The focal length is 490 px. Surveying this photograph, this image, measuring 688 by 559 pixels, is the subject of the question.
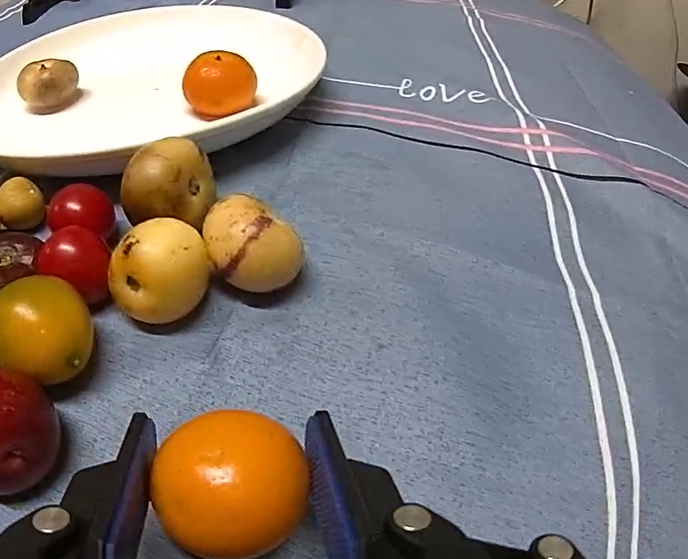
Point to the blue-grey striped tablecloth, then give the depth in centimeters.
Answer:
(440, 339), 18.2 centimeters

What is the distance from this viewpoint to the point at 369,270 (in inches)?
8.00

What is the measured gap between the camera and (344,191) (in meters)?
0.241

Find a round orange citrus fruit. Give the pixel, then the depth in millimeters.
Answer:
(230, 484), 97 millimeters

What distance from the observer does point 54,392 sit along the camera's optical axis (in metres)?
0.144

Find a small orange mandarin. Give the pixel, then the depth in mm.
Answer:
(218, 82), 258 mm

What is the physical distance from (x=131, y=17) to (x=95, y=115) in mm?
147

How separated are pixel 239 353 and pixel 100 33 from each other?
34.1 centimetres

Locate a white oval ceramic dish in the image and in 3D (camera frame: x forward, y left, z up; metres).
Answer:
(288,46), at (0.327, 0.033, 0.170)

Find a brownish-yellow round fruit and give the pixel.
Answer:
[48,84]

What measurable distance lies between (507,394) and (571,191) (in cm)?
15.3

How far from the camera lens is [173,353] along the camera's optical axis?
0.163m

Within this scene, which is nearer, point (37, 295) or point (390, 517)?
point (390, 517)

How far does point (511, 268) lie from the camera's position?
216 millimetres

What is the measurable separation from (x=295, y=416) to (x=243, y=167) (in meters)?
0.143

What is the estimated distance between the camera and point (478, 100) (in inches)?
12.72

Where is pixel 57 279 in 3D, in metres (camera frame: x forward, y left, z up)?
(0.143, 0.094, 0.001)

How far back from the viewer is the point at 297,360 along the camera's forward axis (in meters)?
0.169

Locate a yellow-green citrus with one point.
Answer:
(40, 330)

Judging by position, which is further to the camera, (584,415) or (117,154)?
(117,154)

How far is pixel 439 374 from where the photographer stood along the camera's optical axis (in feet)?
0.558

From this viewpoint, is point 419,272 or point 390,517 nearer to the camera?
point 390,517

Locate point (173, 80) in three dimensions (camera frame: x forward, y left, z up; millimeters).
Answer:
(314, 116, 145)
